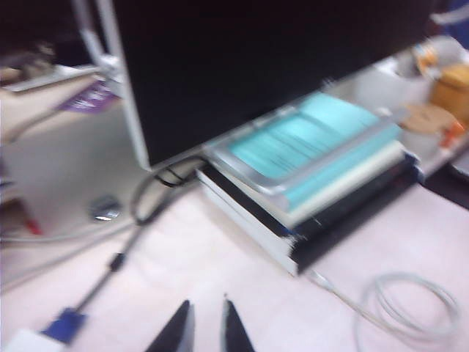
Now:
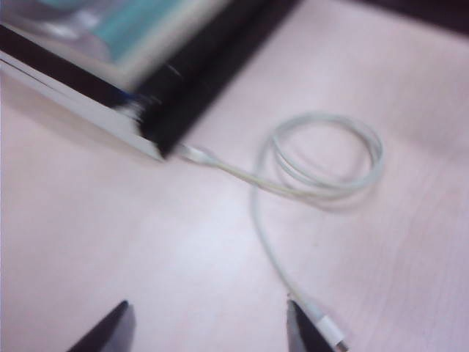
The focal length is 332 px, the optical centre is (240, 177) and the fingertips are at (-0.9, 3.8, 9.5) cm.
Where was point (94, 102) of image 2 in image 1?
[268, 231]
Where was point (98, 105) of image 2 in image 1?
[272, 234]
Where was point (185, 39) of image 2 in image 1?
[327, 205]
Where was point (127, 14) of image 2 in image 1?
[303, 188]
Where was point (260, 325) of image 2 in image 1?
out of view
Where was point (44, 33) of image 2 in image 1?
[255, 189]
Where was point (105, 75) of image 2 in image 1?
[280, 218]
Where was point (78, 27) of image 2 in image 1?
[275, 189]
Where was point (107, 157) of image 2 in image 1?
[261, 265]
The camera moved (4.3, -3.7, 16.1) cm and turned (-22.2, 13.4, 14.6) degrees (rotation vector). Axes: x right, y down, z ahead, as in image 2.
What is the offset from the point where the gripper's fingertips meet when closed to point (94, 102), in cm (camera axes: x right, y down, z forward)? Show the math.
Match in image 1: (268, 231)
Lens distortion: small
Corrected for the turn = (268, 231) rotated by (22.2, -13.4, -14.6) degrees = (186, 102)
Parallax in x = 186 - 94 = 92 px
Pixels from centre = 186 - 240 = -54 px
Depth = (focal length * move right - pixels from centre * move ahead) / parallax = (332 * 4.3 - (-54) * 16.1) / 92 = (1427.6 - (-869.4)) / 92 = 2297 / 92 = 25.0 cm
Right of the camera = (x - centre x) * depth / focal length = (94 - 240) * 25.0 / 332 = -11.0 cm
Down from the camera = (y - centre y) * depth / focal length = (102 - 177) * 25.0 / 332 = -5.6 cm
Offset = (right, down, depth) - fingertips = (-11.0, -5.6, 25.0) - (-0.9, 3.8, 9.5) = (-10.1, -9.4, 15.5) cm
If I closed now, would that point be between the fingertips? no
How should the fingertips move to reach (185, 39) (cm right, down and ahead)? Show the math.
Match in image 1: (327, 205)
Lens distortion: small
Corrected for the turn = (327, 205) rotated by (22.2, -13.4, -14.6) degrees = (237, 61)
Parallax in x = 237 - 185 = 52 px
Pixels from centre = 237 - 240 = -3 px
Depth = (focal length * move right - pixels from centre * move ahead) / parallax = (332 * 4.3 - (-3) * 16.1) / 52 = (1427.6 - (-48.3)) / 52 = 1475.9 / 52 = 28.4 cm
Right of the camera = (x - centre x) * depth / focal length = (185 - 240) * 28.4 / 332 = -4.7 cm
Down from the camera = (y - centre y) * depth / focal length = (39 - 177) * 28.4 / 332 = -11.8 cm
Offset = (right, down, depth) - fingertips = (-4.7, -11.8, 28.4) - (-0.9, 3.8, 9.5) = (-3.8, -15.6, 18.9) cm
If I closed now, would that point be between the fingertips? no
